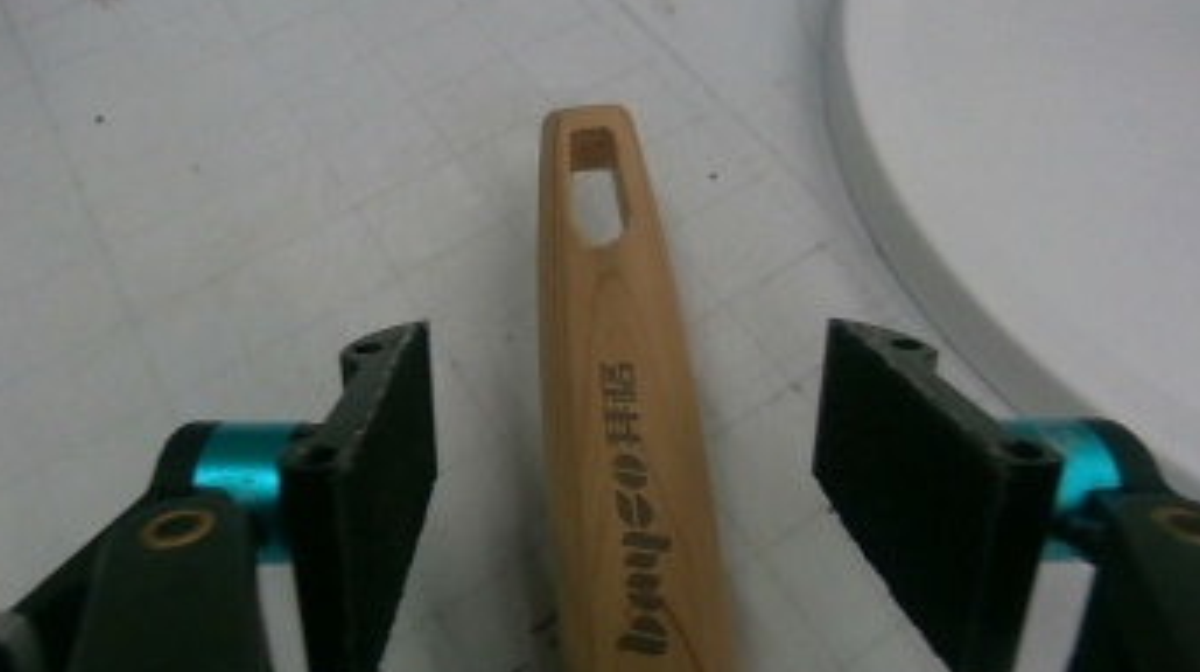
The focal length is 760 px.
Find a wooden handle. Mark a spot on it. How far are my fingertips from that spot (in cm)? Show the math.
Where the fingertips would meet: pixel (608, 393), depth: about 11.2 cm
Wooden handle: pixel (620, 439), depth: about 10.5 cm
Forward = object depth - fingertip depth = 10.5 - 11.2 = -0.7 cm
Right of the fingertips: about 0.1 cm
Down from the fingertips: about 0.6 cm
Total distance = sqrt(forward^2 + right^2 + down^2) = sqrt((-0.7)^2 + 0.1^2 + 0.6^2) = 0.9 cm
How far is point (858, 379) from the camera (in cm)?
8.9
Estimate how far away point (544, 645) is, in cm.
11.6
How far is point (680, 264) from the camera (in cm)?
14.5
